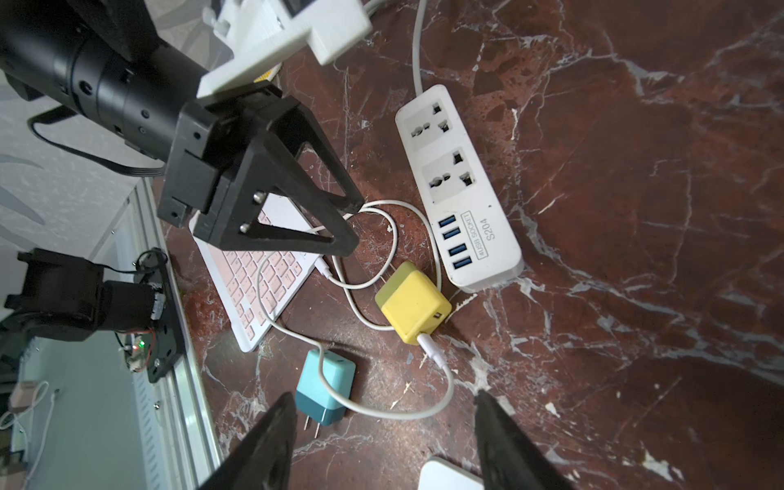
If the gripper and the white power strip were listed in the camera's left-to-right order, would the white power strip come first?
no

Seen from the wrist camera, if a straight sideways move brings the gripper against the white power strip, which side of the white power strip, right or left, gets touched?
left

